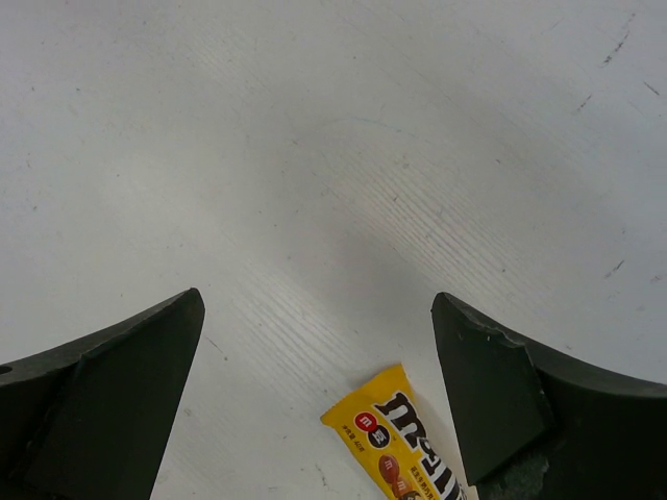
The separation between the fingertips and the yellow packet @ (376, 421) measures 118 millimeters.
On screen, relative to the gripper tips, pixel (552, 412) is lower.
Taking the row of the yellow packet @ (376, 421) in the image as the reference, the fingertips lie above it.
